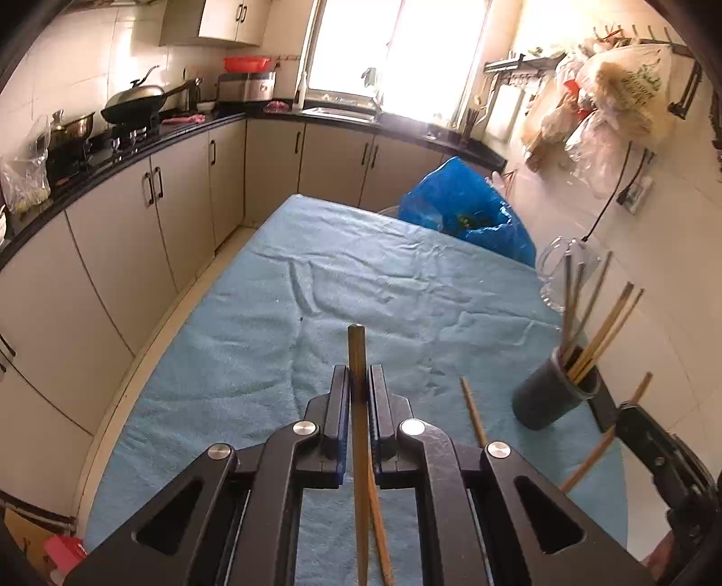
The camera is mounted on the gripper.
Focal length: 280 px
Tell me how far into the scene the blue table cloth at (253, 360) sits, measured from the camera. Report lengths in cm.
=> 28.6
Depth of the wooden chopstick at (356, 346) from the viewer? Report lengths in cm.
=> 12.2
At what distance from the camera does the spot at (234, 380) appear? Report lengths in cm.
=> 26.3
Is the spot at (190, 295) set back farther from the camera than the spot at (386, 438)?
=> Yes
How far is the spot at (392, 103) from me, looking through this camera? Report lengths in cm.
=> 160.2
